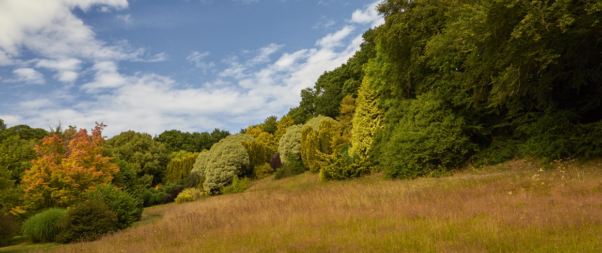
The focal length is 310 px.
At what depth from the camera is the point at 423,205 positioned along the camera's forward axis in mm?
8977

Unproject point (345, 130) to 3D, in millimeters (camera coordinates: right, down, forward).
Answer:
(4252, 396, 29703)

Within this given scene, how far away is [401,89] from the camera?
2223 centimetres

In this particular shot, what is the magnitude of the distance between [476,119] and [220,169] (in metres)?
24.1

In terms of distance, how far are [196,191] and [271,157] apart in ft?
41.9

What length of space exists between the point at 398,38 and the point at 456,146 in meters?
8.00

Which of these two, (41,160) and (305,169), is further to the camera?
(305,169)

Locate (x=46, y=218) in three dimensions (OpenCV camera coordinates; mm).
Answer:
(-9751, 3508, 11906)

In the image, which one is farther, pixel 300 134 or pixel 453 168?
pixel 300 134

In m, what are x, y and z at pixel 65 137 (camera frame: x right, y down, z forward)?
(-14.33, 0.69, 18.92)

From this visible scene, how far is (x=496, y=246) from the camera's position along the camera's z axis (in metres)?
5.28

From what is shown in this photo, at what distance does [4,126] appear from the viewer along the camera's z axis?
1243 inches

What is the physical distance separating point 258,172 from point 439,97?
74.7ft

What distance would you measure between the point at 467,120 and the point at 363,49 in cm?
1907

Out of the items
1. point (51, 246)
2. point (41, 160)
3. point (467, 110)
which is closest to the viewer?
point (51, 246)

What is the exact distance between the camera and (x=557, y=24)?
36.1ft

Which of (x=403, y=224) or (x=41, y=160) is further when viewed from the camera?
(x=41, y=160)

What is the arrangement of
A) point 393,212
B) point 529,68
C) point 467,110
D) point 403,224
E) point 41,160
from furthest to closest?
point 467,110 → point 41,160 → point 529,68 → point 393,212 → point 403,224

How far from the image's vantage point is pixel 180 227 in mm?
10523

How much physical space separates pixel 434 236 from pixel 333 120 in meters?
27.4

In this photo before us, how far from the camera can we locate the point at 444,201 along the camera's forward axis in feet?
30.7

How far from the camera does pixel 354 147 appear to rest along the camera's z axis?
24.2 m

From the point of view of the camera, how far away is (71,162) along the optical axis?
620 inches
